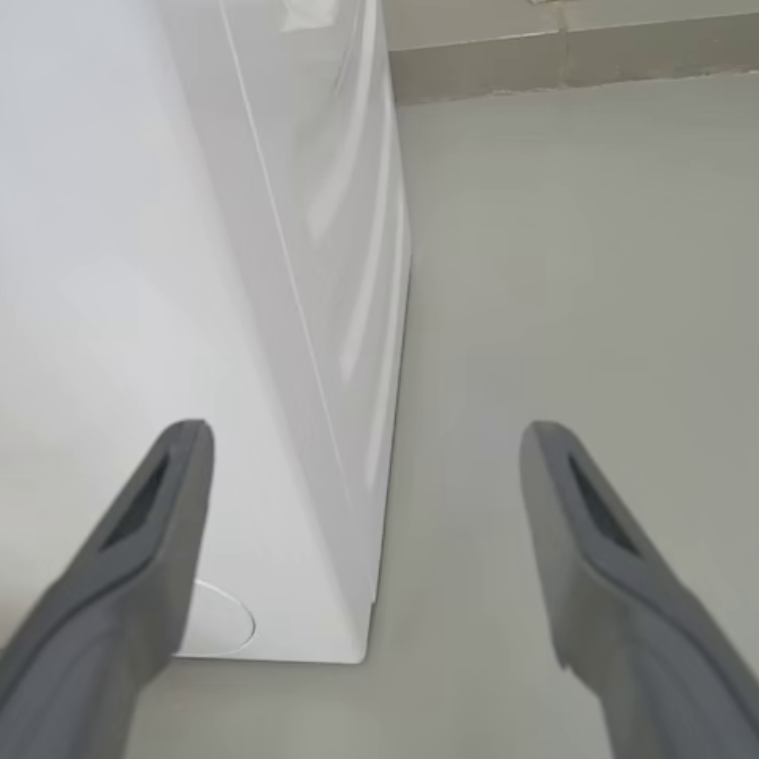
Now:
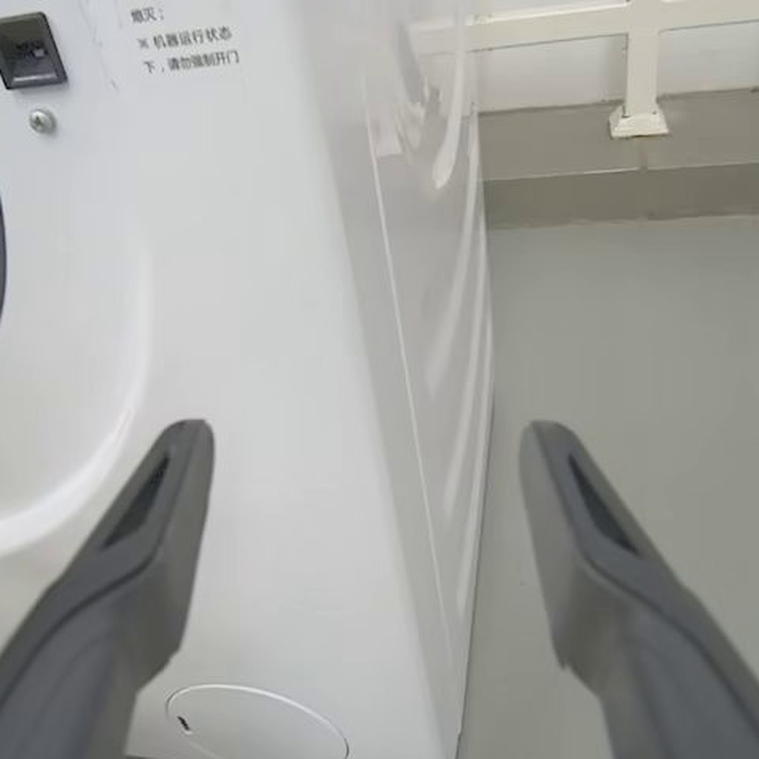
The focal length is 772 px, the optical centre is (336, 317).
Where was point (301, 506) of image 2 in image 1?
[161, 358]
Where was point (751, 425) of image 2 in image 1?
[667, 284]
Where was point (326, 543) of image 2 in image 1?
[195, 398]
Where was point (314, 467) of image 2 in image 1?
[167, 309]
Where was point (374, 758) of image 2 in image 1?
[278, 628]
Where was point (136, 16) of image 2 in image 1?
out of view
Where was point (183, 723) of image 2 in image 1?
hidden
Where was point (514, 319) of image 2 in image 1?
[431, 192]
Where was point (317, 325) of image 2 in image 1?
[144, 130]
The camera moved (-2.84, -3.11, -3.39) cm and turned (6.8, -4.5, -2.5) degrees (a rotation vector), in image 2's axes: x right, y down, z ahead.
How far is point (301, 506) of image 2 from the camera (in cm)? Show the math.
Match in image 1: (161, 358)
Lens distortion: small
Without the rotation = (161, 358) rotated by (-6.8, 4.5, 2.5) degrees = (218, 443)
Parallax in x = 218 - 301 = -83 px
Pixels from centre = 218 - 336 = -118 px
Depth = (focal length * move right - pixels from centre * move ahead) / parallax = (772 * (-2.84) - (-118) * (-3.39)) / (-83) = (-2192.48 - 400.02) / (-83) = -2592.5 / (-83) = 31.2 cm
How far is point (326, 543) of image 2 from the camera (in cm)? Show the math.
Match in image 1: (195, 398)
Lens distortion: small
Without the rotation = (195, 398) rotated by (-6.8, 4.5, 2.5) degrees = (249, 486)
Parallax in x = 249 - 326 = -77 px
Pixels from centre = 249 - 336 = -87 px
Depth = (focal length * move right - pixels from centre * move ahead) / parallax = (772 * (-2.84) - (-87) * (-3.39)) / (-77) = (-2192.48 - 294.93) / (-77) = -2487.41 / (-77) = 32.3 cm
